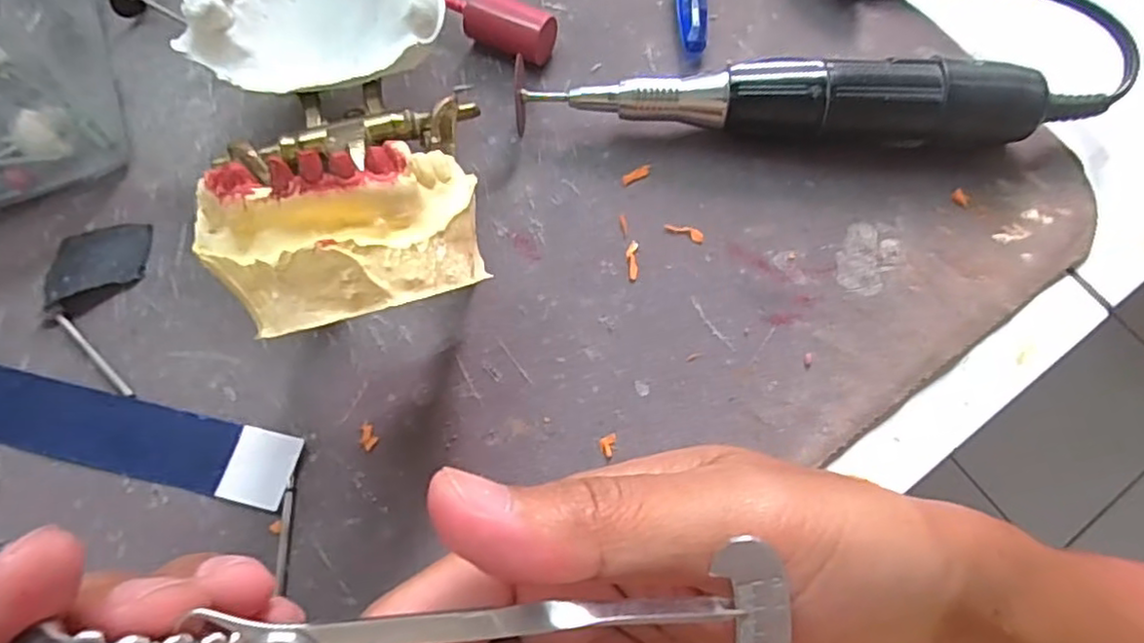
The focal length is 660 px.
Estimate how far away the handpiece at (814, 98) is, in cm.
22.3
